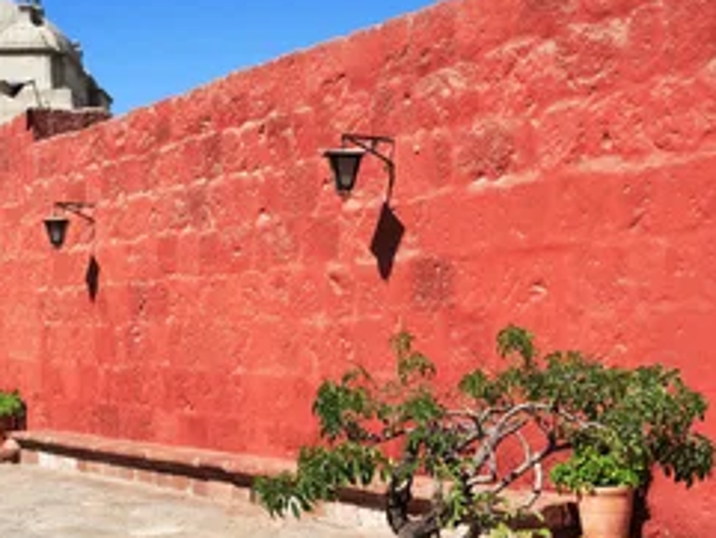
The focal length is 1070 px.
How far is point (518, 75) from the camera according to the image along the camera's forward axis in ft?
19.9

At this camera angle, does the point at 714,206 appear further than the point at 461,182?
No

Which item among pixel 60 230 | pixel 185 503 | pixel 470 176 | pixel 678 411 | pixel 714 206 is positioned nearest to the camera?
pixel 678 411

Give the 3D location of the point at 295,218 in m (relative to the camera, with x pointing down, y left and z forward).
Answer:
(-0.35, 0.45, 7.86)

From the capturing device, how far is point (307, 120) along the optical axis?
773 centimetres

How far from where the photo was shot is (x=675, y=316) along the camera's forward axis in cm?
519

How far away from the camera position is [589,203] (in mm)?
5639

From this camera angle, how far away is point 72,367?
10.9 meters

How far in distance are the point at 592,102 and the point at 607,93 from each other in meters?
0.10

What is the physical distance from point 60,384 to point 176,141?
3372mm

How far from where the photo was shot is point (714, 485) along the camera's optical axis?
5.01 metres

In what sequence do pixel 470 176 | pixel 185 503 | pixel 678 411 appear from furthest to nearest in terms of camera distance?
pixel 185 503, pixel 470 176, pixel 678 411

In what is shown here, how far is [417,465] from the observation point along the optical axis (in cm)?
321

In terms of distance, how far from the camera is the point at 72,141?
1079 cm

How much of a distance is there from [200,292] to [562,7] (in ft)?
13.7

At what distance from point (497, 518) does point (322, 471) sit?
57 cm

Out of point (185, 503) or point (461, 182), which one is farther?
point (185, 503)

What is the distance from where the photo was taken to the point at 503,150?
20.2 ft

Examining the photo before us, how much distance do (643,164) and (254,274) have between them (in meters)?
3.69

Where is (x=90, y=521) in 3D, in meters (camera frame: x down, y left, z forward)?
(1.84, 1.95, 7.69)

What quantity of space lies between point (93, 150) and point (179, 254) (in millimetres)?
1913

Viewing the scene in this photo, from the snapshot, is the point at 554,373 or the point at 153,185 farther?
the point at 153,185

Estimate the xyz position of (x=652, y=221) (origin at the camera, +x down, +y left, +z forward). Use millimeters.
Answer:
(-227, -1452, 5326)
